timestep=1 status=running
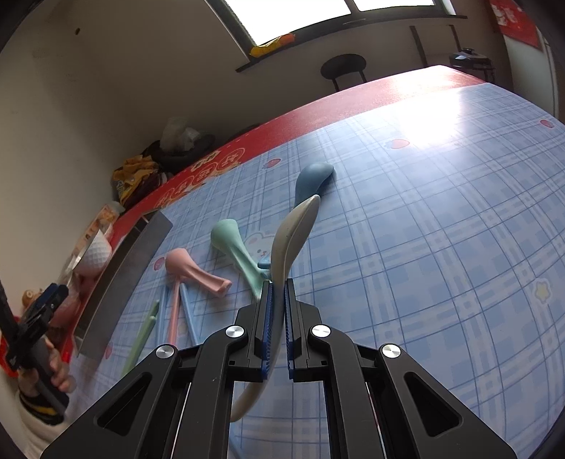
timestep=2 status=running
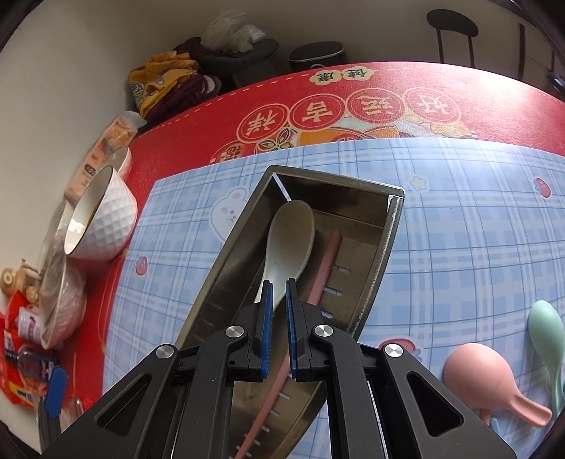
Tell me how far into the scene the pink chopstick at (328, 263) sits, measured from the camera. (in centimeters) The depth is 14.9 centimeters.
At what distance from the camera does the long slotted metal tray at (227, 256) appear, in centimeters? Its depth is about 13.7 centimeters.
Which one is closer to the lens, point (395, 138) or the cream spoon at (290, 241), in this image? The cream spoon at (290, 241) is closest.
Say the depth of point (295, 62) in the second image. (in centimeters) Point (295, 62) in the second image sits about 68.1 centimeters away.
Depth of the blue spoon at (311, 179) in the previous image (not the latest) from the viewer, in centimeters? Its depth is about 21.5 centimeters.
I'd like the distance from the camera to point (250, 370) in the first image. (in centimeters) About 6.3 centimeters.
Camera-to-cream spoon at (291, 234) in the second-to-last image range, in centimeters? Around 13.0 centimeters.
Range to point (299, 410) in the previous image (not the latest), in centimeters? 9.5 centimeters or so.
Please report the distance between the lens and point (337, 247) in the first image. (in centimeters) I'd estimate 16.5 centimeters.
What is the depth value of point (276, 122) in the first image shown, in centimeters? 48.0 centimeters, roughly.
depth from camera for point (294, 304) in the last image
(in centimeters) Somewhere near 9.6 centimeters.
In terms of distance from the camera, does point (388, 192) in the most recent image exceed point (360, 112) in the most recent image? no
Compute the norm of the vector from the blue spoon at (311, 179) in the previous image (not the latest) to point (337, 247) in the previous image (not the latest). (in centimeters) Around 8.1 centimeters.
